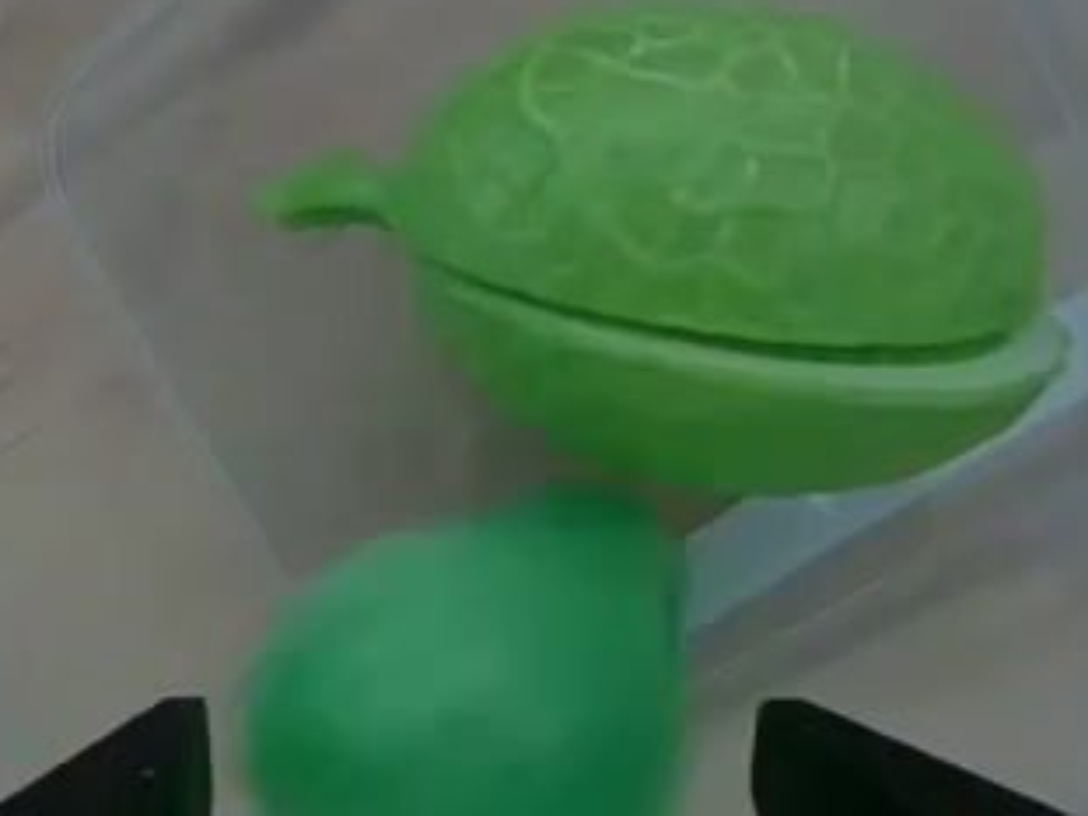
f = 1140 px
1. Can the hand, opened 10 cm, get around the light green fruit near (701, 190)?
Yep
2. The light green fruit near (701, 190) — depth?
~10.5 cm
